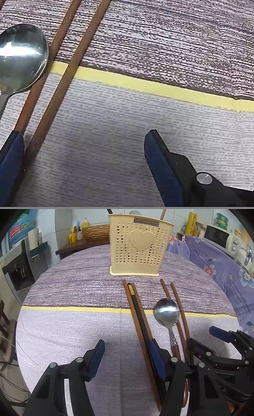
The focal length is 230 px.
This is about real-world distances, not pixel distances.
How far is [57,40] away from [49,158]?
3.59 inches

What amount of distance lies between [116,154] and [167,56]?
87 mm

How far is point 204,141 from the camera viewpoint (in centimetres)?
14.3

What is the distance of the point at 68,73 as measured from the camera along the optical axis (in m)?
0.150

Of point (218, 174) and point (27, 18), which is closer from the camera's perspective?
point (218, 174)

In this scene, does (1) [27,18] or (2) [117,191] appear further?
(1) [27,18]

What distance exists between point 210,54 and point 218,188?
13.4 centimetres

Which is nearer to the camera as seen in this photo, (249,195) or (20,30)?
(249,195)

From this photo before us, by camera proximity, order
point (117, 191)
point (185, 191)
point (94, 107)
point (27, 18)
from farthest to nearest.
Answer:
point (27, 18), point (94, 107), point (117, 191), point (185, 191)

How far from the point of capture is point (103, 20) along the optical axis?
18.5cm

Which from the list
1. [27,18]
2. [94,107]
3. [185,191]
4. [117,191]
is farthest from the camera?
[27,18]

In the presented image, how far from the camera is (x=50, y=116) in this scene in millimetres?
134

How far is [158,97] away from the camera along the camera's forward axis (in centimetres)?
15.5

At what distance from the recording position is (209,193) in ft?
0.249

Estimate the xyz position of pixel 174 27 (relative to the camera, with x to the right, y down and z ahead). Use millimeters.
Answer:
(45, -67, 194)

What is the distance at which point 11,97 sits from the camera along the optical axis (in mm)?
136

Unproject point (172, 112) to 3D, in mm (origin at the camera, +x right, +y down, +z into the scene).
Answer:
(31, 7, 151)

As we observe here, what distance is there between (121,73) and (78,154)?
6.5 cm

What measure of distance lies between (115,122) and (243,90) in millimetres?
109

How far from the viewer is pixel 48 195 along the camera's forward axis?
0.112 metres

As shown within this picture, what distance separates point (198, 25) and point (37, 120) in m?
0.165

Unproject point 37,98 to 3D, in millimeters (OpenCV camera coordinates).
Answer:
(-57, -2, 137)

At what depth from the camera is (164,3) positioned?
0.210 metres
